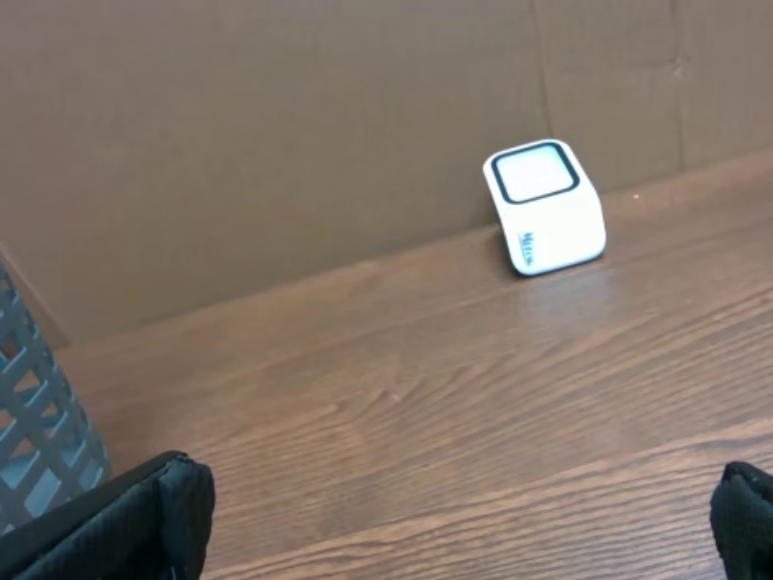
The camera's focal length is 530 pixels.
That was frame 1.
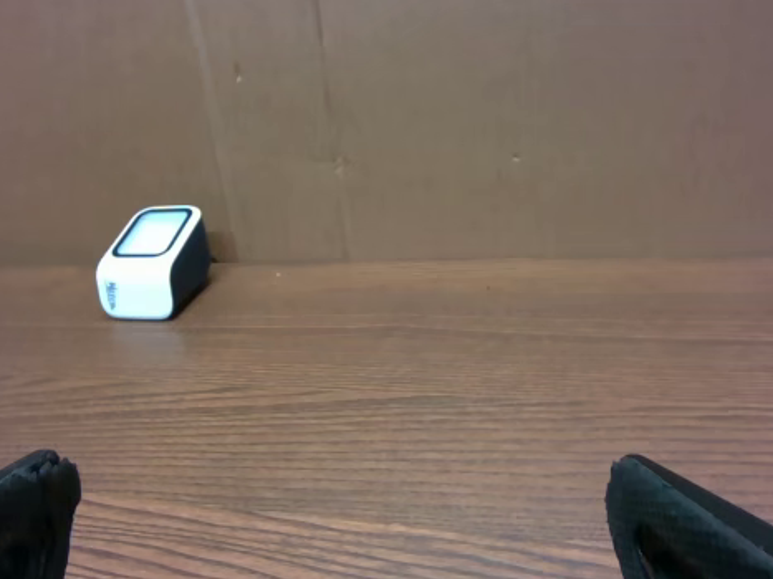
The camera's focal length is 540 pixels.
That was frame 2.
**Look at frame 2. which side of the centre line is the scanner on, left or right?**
left

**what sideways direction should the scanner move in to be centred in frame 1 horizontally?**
left

